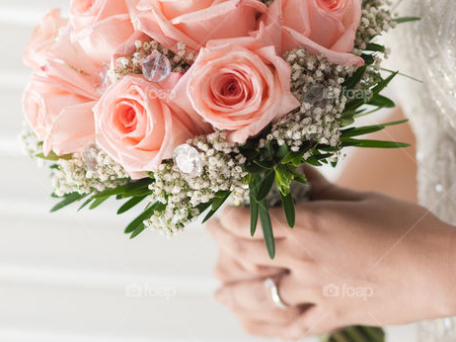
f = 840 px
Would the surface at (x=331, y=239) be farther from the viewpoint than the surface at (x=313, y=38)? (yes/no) yes
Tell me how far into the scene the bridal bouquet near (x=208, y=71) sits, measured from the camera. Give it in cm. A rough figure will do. 45 centimeters
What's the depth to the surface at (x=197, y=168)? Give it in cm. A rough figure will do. 46 centimeters
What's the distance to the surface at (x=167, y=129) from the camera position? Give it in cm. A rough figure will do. 45 centimeters
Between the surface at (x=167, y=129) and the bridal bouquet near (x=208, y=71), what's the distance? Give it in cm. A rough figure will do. 4 centimeters
